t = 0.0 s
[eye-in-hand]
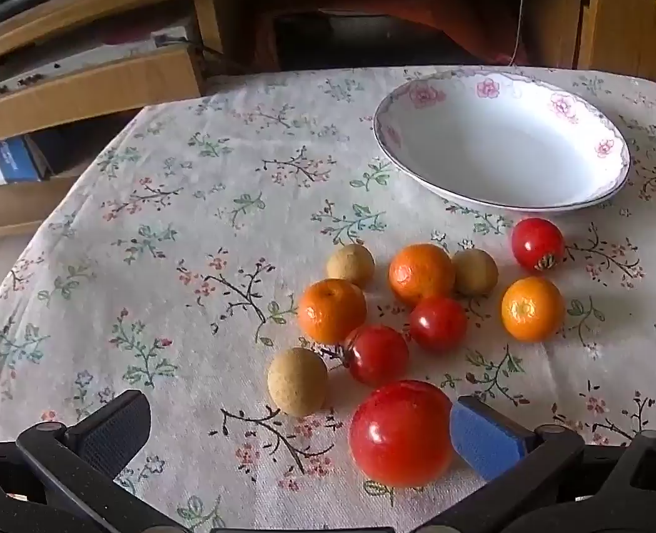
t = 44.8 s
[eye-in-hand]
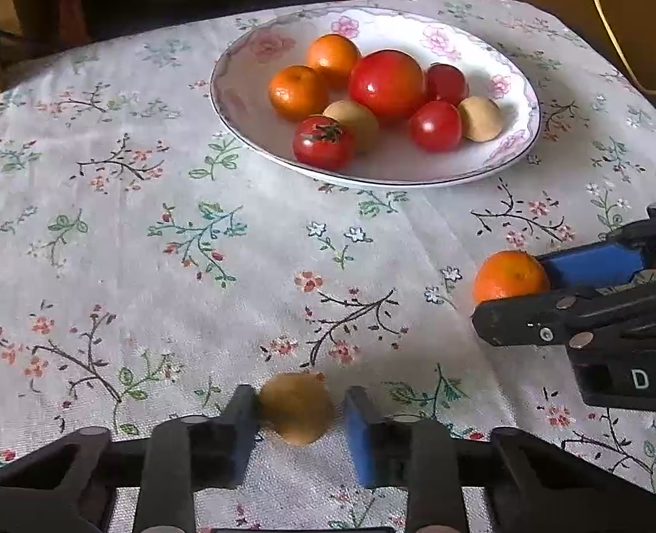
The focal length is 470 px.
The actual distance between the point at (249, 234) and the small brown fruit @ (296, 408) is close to 97 millimeters.
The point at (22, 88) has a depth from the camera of 301 millimeters.
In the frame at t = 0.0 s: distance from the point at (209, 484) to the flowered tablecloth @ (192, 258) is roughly 142 millimeters
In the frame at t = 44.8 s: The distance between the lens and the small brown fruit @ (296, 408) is 146 millimeters.
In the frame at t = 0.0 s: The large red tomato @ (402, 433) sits 158 millimeters from the camera.
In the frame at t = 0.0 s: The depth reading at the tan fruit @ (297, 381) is 192 millimeters.
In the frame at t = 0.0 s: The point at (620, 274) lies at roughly 242 millimeters from the camera.
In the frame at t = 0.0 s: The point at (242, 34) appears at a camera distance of 490 millimeters.
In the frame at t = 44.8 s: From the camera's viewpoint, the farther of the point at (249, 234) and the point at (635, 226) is the point at (249, 234).
